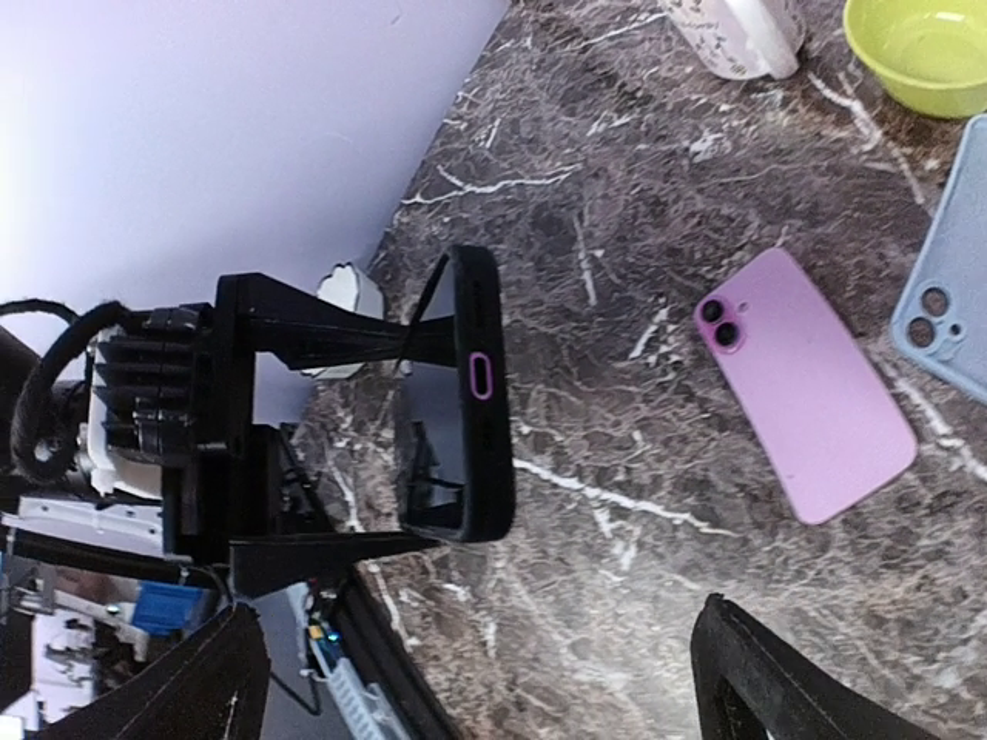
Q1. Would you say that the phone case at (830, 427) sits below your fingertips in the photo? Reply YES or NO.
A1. NO.

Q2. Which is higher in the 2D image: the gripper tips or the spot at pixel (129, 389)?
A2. The spot at pixel (129, 389).

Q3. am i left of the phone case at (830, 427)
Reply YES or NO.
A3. YES.

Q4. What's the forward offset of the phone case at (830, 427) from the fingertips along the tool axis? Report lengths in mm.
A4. 125 millimetres.

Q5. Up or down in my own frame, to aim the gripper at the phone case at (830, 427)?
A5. Down.

